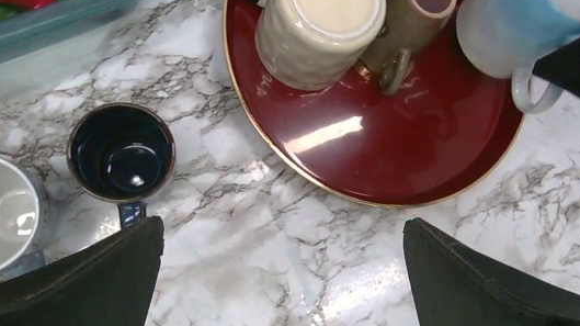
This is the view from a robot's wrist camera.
Assuming the axes x right, y down, z forward, what is the location of the small striped cup in cm relative to the camera?
(8.6, -12.0, 32.5)
